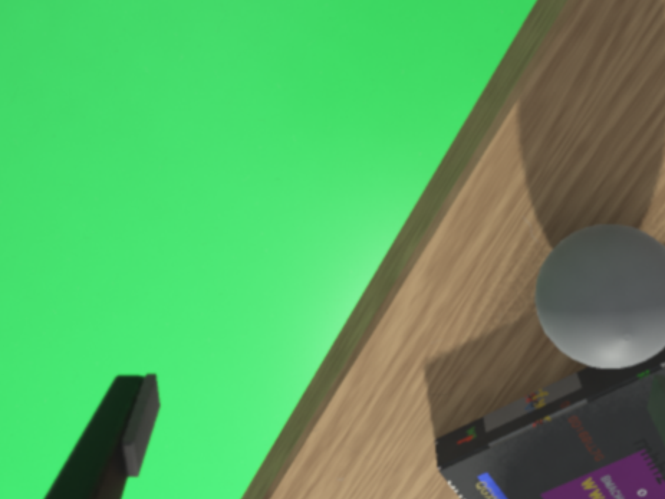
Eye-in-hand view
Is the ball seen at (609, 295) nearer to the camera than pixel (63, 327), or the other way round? The ball seen at (609, 295)
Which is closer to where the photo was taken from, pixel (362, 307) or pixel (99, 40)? Pixel (362, 307)
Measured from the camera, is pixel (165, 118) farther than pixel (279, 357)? No
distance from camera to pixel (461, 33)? 0.877 m
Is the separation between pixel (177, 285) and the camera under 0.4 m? No
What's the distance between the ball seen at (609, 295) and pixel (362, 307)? 0.093 m
